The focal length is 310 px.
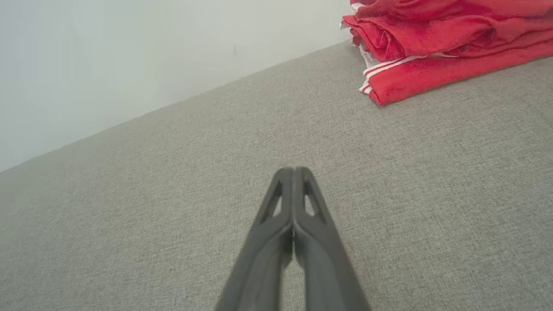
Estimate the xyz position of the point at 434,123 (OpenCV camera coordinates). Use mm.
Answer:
(118, -24, 223)

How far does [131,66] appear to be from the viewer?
61.2cm

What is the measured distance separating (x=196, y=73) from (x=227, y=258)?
19.13 inches

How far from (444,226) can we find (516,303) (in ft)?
0.161

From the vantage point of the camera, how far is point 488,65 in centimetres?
24.3

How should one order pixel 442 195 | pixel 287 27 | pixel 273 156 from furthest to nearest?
pixel 287 27, pixel 273 156, pixel 442 195

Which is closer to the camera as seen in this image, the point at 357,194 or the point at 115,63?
the point at 357,194

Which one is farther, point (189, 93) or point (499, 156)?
point (189, 93)

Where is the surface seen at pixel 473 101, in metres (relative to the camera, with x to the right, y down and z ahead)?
(0.152, -0.042, 0.226)

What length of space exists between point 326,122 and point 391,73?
6.8 centimetres

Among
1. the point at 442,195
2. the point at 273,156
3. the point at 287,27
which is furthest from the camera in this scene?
the point at 287,27

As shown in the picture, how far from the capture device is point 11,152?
713 mm

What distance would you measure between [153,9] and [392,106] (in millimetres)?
478

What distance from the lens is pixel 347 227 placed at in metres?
0.188

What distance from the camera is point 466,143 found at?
0.200 metres

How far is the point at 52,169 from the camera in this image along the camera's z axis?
404mm

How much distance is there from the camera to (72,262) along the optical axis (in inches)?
10.05

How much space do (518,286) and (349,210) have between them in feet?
0.317

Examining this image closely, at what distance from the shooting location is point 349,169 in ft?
0.724

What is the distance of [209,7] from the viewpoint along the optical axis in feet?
1.818

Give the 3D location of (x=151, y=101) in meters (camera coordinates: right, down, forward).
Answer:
(-0.247, -0.106, 0.650)

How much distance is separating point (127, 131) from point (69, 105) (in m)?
0.321

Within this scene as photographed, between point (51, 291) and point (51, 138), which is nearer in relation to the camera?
point (51, 291)
